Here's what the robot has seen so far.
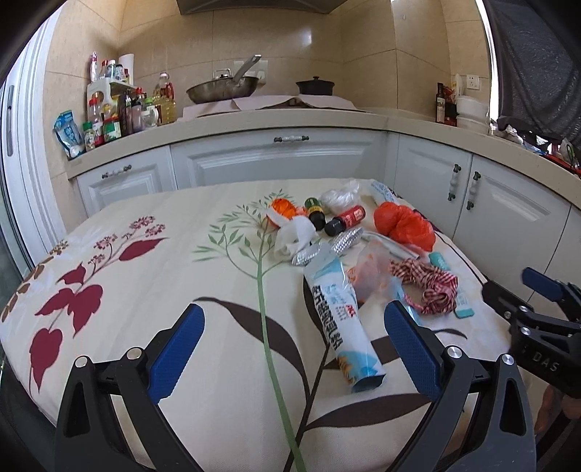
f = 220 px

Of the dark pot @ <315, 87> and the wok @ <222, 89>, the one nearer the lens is the wok.
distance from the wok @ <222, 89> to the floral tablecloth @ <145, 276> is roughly 77.4 cm
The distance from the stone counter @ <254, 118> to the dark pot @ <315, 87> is 45.0 cm.
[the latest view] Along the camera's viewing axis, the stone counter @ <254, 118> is 59.4 cm out.
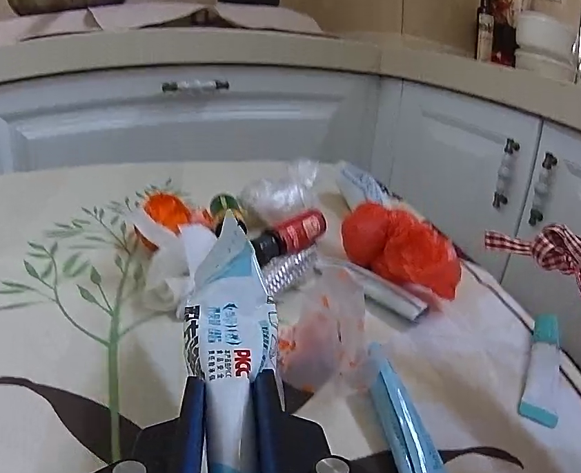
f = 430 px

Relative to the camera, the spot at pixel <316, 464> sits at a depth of 7.7 cm.
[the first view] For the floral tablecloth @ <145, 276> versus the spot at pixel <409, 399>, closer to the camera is the spot at pixel <409, 399>.
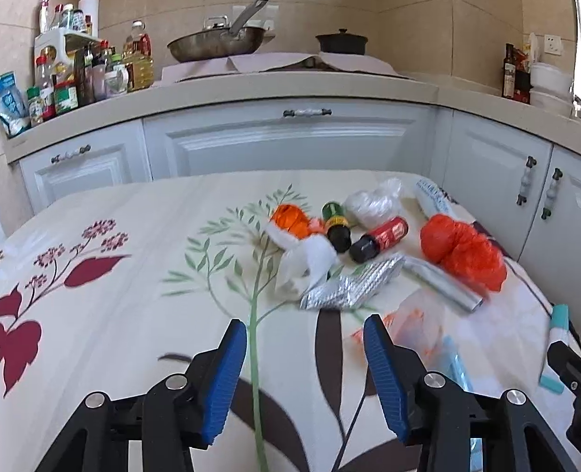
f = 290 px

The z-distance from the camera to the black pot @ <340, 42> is 80.6 cm.
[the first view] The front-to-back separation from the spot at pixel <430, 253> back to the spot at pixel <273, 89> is 76.7 cm.
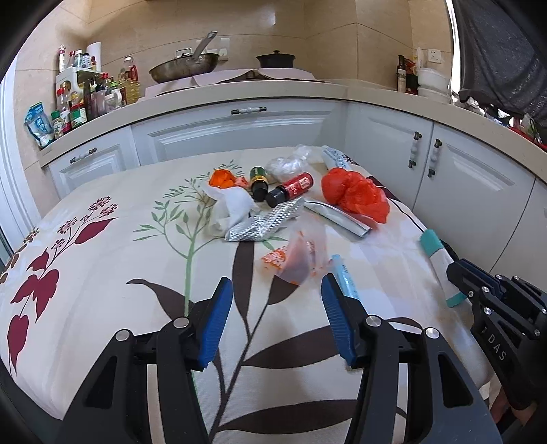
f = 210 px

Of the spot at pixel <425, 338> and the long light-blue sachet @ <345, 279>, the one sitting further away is the long light-blue sachet @ <345, 279>.
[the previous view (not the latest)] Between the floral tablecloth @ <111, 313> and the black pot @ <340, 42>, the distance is 98.7 cm.
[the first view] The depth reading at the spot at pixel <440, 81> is 73.8 cm.
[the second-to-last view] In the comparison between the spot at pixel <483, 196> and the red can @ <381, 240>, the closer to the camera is the red can @ <381, 240>.
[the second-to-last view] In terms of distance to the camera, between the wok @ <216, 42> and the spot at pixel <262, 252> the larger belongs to the wok @ <216, 42>.
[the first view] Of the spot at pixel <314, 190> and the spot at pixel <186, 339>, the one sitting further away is the spot at pixel <314, 190>.
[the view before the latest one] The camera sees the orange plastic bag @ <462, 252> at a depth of 20.7 cm.
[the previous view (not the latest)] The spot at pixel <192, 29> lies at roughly 89.1 cm from the camera.
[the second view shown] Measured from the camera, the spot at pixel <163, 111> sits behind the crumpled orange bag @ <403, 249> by 42.5 cm.
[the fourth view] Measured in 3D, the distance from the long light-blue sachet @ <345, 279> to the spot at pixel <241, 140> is 64.2 cm.
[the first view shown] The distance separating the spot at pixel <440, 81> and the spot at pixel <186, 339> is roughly 138.8 cm.
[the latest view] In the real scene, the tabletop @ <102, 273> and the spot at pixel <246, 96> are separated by 62.3 cm, point to point.
